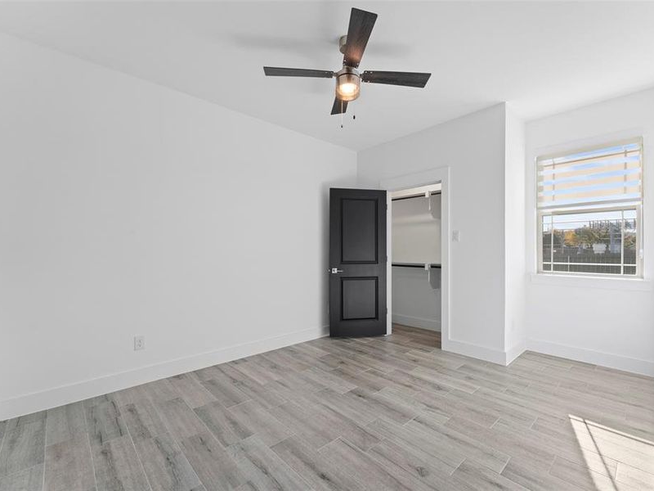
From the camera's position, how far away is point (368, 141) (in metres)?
4.73

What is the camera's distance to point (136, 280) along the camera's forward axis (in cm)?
304

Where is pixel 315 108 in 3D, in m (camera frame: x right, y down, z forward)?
(-0.12, -1.56, 3.61)

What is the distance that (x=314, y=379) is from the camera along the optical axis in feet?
10.2

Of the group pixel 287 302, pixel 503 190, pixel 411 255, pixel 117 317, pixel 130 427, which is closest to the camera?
pixel 130 427

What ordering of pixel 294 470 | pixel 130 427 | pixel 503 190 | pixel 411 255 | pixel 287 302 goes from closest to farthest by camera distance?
pixel 294 470 → pixel 130 427 → pixel 503 190 → pixel 287 302 → pixel 411 255

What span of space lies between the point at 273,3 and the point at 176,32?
2.69 feet

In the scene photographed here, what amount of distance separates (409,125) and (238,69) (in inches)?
88.5

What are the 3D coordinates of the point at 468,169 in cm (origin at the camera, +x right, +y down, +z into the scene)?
(171, -91, 378)

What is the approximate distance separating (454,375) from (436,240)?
2394mm

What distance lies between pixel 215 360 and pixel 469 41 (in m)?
3.84

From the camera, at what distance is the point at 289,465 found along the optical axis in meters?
1.91

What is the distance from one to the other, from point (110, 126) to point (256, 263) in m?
1.98

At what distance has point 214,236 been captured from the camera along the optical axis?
3568 mm

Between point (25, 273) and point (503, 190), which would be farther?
point (503, 190)

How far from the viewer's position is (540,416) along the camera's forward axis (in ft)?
7.88

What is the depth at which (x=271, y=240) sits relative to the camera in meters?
4.07

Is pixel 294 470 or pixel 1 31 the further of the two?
pixel 1 31

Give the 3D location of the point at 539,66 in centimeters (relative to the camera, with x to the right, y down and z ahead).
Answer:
(189, -158, 278)

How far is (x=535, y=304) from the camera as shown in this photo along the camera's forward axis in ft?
12.7

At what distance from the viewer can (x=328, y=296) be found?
15.4 feet

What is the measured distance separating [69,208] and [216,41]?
6.03ft
